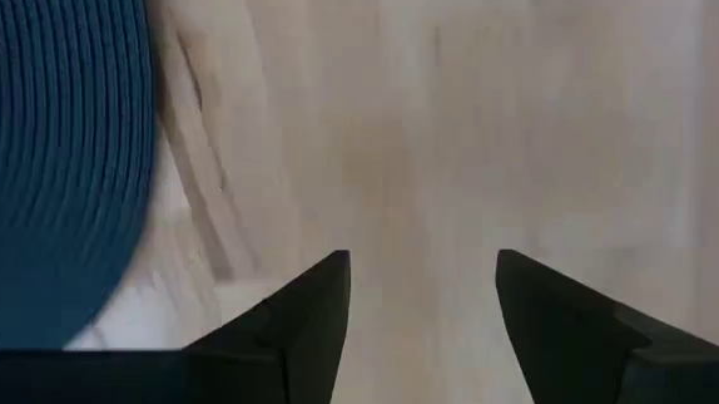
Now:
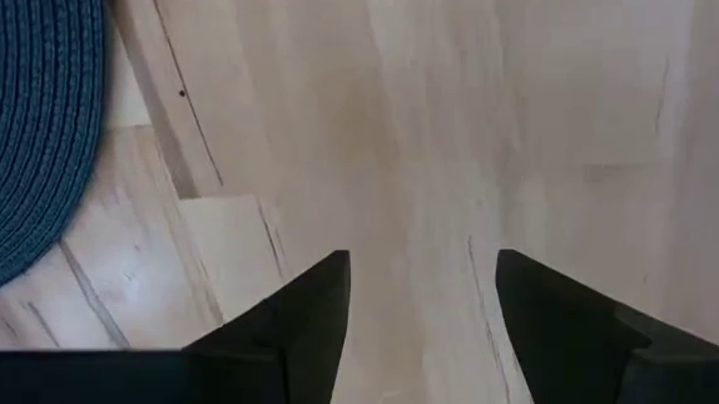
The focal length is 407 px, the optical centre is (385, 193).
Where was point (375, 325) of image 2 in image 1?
[408, 403]
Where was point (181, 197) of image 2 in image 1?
[217, 283]
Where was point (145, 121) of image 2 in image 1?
[185, 211]
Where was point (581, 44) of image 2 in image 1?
[601, 139]
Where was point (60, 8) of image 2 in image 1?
[112, 113]
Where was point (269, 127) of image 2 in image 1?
[306, 216]
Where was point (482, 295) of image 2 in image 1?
[516, 371]
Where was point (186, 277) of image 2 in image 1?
hidden
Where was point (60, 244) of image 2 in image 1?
[93, 327]
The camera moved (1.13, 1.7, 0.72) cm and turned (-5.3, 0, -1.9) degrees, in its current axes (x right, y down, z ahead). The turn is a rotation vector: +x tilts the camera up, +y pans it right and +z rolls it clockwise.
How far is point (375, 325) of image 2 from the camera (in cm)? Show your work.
Match in image 1: (408, 403)
Lens distortion: small
With the camera's turn undone = (408, 403) rotated by (5.3, 0, 1.9) degrees = (401, 358)
Disparity in y = 358 − 325 = 33 px
Pixels from centre = 358 − 193 = 165 px
Depth = (focal length × move down − pixels from centre × move ahead) / disparity = (407 × 1.7 − 165 × 0.72) / 33 = (691.9 − 118.8) / 33 = 573.1 / 33 = 17.4 cm
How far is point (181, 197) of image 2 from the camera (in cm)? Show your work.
Match in image 1: (217, 283)
Lens distortion: small
With the camera's turn undone = (217, 283) rotated by (5.3, 0, 1.9) degrees = (217, 239)
Disparity in y = 239 − 197 = 42 px
Pixels from centre = 239 − 193 = 46 px
Depth = (focal length × move down − pixels from centre × move ahead) / disparity = (407 × 1.7 − 46 × 0.72) / 42 = (691.9 − 33.12) / 42 = 658.78 / 42 = 15.7 cm
